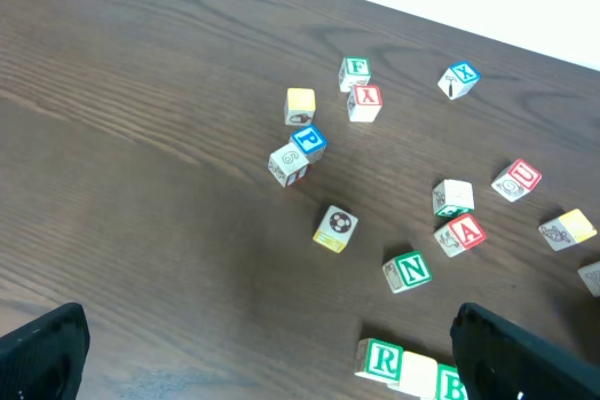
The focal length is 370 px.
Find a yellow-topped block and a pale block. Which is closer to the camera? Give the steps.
Yellow-topped block: at (574, 220), depth ≈ 38.0 cm
Pale block: at (462, 77), depth ≈ 45.6 cm
Comparison: 38.0 < 45.6
Closer to the camera: yellow-topped block
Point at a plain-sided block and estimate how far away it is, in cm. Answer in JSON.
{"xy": [451, 193], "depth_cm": 38.2}
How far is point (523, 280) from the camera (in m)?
0.381
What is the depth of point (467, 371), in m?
0.085
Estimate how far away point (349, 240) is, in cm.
38.2
